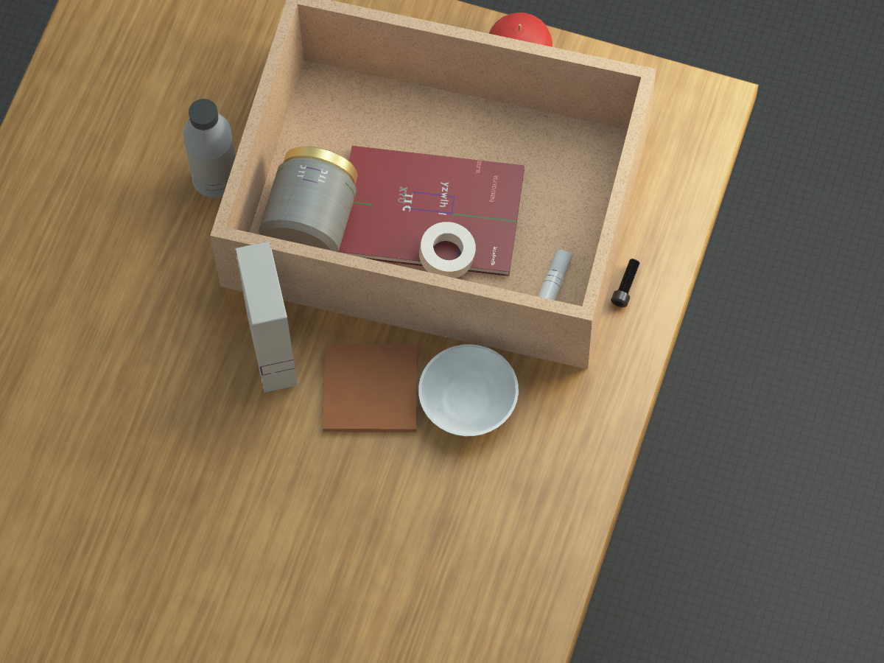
Would the roll of tape make it through a 0.03 m-wide passage? Answer yes or no.
Answer:
no
Tell me the distance from the camera to the battery. (in m)
Answer:
2.9
